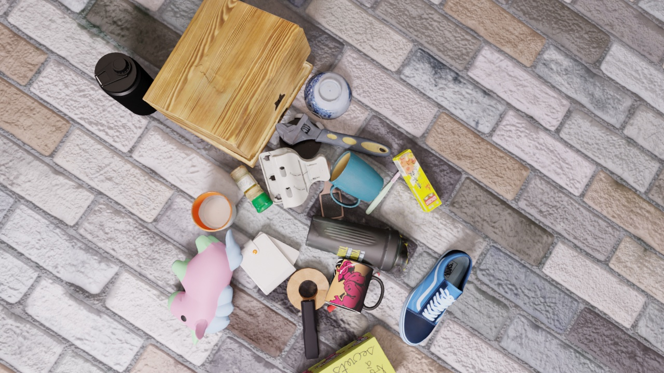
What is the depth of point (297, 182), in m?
0.976
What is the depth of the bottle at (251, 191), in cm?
105.6
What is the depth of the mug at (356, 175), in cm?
105.9
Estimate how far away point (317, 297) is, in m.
1.043
